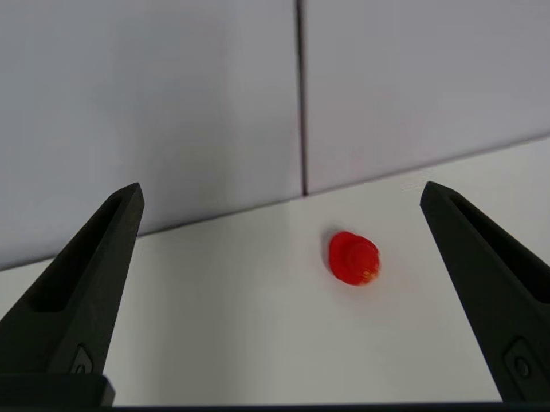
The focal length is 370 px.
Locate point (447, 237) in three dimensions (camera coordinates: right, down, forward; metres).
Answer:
(0.050, 0.009, 0.110)

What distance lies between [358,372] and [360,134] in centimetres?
20.3

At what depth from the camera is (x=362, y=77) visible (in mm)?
266

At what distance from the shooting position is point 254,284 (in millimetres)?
356

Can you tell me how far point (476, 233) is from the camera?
0.316 feet

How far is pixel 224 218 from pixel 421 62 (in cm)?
23.3

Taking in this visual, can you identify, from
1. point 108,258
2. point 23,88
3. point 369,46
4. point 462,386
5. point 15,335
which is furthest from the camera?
point 462,386

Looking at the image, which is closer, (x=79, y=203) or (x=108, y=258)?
(x=108, y=258)

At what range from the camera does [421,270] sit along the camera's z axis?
1.149 feet

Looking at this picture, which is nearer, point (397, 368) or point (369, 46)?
point (369, 46)

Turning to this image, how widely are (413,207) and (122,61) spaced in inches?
11.77

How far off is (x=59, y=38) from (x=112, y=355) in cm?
27.3

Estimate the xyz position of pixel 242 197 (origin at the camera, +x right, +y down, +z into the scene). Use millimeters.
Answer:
(-33, -9, 371)

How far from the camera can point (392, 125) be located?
0.325 m

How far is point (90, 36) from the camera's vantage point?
190 millimetres

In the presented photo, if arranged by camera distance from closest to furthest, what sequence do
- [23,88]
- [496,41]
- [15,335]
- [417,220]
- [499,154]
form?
[15,335] < [23,88] < [496,41] < [417,220] < [499,154]

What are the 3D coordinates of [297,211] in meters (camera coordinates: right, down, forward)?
(0.023, 0.006, 0.391)

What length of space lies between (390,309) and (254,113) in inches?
8.27

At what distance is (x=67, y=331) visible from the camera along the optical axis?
0.067m

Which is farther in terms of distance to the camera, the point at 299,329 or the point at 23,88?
the point at 299,329

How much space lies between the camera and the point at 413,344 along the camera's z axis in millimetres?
319

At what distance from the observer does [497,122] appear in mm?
360

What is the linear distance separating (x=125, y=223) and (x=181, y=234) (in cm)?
29.2
